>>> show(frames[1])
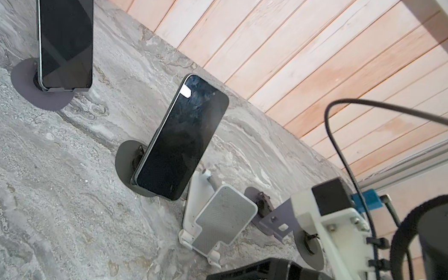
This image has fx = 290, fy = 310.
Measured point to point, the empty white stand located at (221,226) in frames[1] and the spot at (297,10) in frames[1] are 18 inches apart.
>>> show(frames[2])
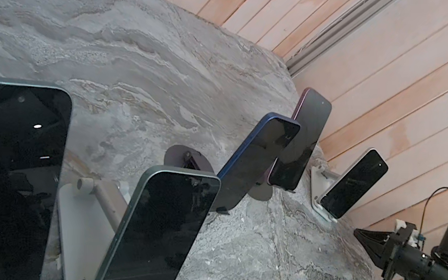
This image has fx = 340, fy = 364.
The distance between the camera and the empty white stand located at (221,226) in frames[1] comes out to 16 inches.
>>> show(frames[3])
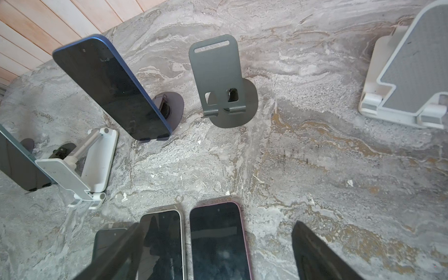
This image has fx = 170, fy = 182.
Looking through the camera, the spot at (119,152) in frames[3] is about 12 inches away.
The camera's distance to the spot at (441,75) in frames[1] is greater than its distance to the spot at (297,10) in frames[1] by 6 inches.
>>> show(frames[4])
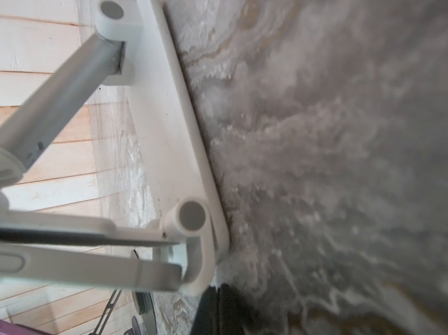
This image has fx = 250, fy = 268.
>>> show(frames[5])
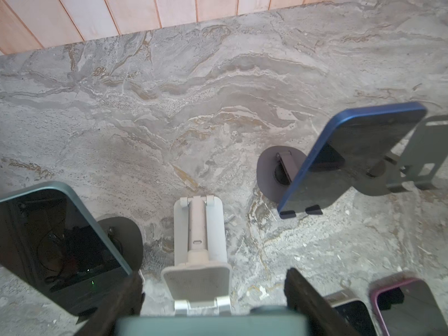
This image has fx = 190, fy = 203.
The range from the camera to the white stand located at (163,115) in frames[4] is 4 inches.
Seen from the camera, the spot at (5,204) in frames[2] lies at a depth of 9 inches.
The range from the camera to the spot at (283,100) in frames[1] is 32 inches.
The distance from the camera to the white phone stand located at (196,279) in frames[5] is 7 inches.
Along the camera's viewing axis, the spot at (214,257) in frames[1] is 16 inches out.
